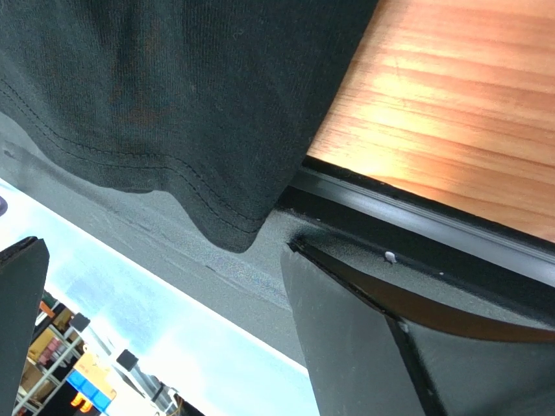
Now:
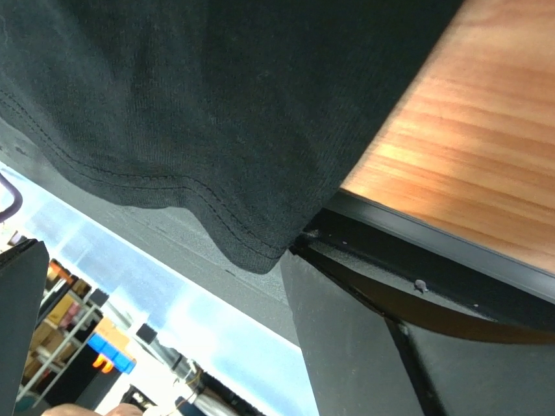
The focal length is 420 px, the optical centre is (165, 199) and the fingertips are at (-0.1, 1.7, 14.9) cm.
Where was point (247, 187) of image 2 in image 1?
[225, 157]
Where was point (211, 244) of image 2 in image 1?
[193, 237]
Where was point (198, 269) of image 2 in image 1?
[180, 270]
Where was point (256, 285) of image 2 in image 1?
[233, 282]
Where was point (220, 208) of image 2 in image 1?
[199, 184]
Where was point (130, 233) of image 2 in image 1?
[114, 237]
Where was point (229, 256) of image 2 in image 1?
[207, 233]
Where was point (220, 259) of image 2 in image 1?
[200, 253]
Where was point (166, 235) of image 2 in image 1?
[149, 234]
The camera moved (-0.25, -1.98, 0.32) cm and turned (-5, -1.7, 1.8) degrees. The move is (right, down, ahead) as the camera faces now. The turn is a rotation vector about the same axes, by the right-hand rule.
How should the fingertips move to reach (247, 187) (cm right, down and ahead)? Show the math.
In image 1: (225, 157)
Lens distortion: small
Corrected for the turn = (225, 157) rotated by (5, 1.7, -1.8) degrees = (237, 117)
Parallax in y = 117 − 187 = -70 px
Pixels from centre = 117 − 199 = -82 px
Depth = (focal length × move down − pixels from centre × move ahead) / parallax = (420 × (-1.98) − (-82) × 0.32) / (-70) = (-831.6 − (-26.24)) / (-70) = -805.36 / (-70) = 11.5 cm
Right of the camera = (x − centre x) × depth / focal length = (247 − 165) × 11.5 / 420 = 2.2 cm
Down from the camera = (y − centre y) × depth / focal length = (187 − 199) × 11.5 / 420 = -0.3 cm
From the fingertips = (right, down, depth) − fingertips = (2.2, -0.3, 11.5) − (-0.1, 1.7, 14.9) = (2.3, -2.0, -3.4) cm
Would closing now pinch that exact spot? no
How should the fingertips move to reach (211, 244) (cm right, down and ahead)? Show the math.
In image 1: (193, 237)
Lens distortion: small
Corrected for the turn = (193, 237) rotated by (5, 1.7, -1.8) degrees = (206, 199)
Parallax in y = 199 − 244 = -45 px
Pixels from centre = 199 − 199 = 0 px
Depth = (focal length × move down − pixels from centre × move ahead) / parallax = (420 × (-1.98) − 0 × 0.32) / (-45) = (-831.6 − 0) / (-45) = -831.6 / (-45) = 18.5 cm
Right of the camera = (x − centre x) × depth / focal length = (211 − 165) × 18.5 / 420 = 2.0 cm
Down from the camera = (y − centre y) × depth / focal length = (244 − 199) × 18.5 / 420 = 2.0 cm
From the fingertips = (right, down, depth) − fingertips = (2.0, 2.0, 18.5) − (-0.1, 1.7, 14.9) = (2.1, 0.3, 3.6) cm
Would closing now pinch that exact spot? no
